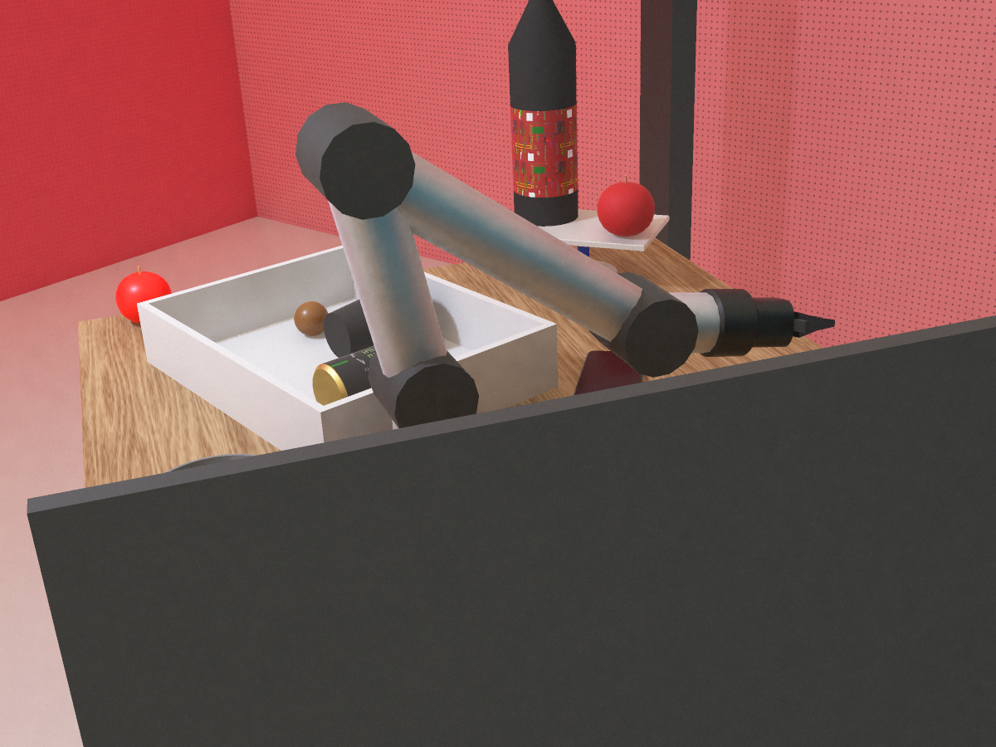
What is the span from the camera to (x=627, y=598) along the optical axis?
0.954 m

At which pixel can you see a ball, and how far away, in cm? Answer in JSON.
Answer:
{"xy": [310, 318], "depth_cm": 144.1}

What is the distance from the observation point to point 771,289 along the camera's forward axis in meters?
3.676

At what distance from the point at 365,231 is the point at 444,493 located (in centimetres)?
24.3

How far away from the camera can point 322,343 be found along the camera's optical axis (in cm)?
144.5

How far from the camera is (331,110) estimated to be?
97.2cm

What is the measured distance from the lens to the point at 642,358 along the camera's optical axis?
1118 mm

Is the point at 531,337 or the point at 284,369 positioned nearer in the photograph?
the point at 531,337

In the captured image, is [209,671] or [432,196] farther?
[432,196]

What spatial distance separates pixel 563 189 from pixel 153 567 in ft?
3.018

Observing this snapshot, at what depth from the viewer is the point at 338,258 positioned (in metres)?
1.546

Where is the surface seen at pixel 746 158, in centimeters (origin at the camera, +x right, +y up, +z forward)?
(74.8, 64.5, 357.3)

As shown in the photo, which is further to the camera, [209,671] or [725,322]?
[725,322]

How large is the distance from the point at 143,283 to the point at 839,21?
2.378 meters

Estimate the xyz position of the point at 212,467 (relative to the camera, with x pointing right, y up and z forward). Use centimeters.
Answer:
(-19.5, -6.4, 80.8)

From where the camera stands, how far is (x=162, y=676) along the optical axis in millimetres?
842

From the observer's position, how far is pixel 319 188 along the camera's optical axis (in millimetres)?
951

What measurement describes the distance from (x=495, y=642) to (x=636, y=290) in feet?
1.212
